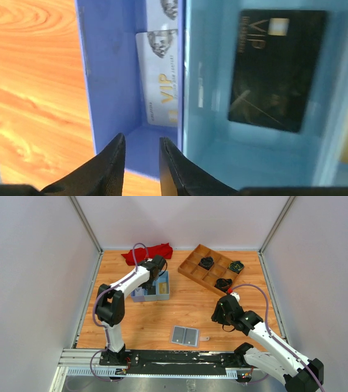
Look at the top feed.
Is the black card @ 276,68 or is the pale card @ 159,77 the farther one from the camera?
pale card
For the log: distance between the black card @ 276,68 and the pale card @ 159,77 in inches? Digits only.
3.7
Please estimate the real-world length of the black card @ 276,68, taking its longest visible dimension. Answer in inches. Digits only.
3.3
